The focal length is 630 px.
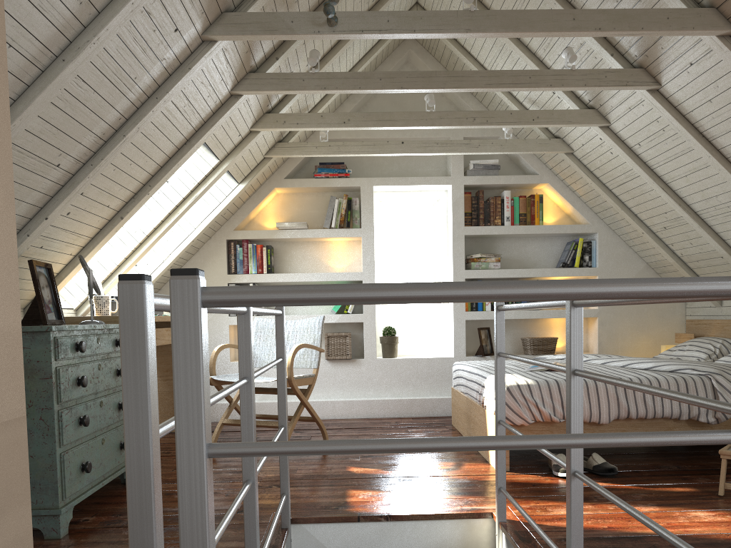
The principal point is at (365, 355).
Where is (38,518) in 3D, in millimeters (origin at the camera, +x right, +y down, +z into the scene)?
(-1170, 584, 2249)

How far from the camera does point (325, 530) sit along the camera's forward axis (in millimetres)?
2449

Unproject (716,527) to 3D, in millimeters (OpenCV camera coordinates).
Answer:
(1244, 610, 2225)

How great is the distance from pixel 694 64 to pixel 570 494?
2.28 metres

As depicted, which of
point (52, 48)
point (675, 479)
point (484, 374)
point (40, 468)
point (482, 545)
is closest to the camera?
point (52, 48)

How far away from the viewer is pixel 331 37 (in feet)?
8.12

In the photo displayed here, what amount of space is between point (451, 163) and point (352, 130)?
2.60 feet

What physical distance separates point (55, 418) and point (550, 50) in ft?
10.4

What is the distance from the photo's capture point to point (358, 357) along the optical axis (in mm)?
5027

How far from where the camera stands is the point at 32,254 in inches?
108

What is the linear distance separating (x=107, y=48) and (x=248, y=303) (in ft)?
5.96

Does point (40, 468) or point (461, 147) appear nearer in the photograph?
point (40, 468)

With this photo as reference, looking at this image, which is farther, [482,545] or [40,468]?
[482,545]

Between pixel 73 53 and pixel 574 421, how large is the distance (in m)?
1.79

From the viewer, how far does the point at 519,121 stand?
145 inches

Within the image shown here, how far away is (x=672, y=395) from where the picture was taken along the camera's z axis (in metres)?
1.06

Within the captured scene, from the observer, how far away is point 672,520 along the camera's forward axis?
2.31 m

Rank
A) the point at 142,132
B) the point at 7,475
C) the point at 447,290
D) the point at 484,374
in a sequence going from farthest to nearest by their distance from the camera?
the point at 484,374 → the point at 142,132 → the point at 7,475 → the point at 447,290

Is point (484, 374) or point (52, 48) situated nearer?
point (52, 48)

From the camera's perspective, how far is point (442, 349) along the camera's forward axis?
5082mm

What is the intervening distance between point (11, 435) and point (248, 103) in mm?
2411

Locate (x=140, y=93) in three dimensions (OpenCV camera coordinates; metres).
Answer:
(-0.87, -1.01, 2.42)

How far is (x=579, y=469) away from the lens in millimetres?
1543
